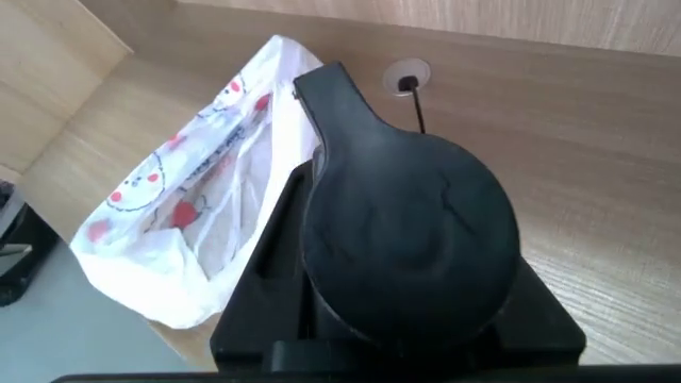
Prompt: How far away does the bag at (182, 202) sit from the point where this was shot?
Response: 43.8 cm

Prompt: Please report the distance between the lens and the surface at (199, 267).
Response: 38.4 cm

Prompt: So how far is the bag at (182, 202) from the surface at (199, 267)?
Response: 9.8 cm

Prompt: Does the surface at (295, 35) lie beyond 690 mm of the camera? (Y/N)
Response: N

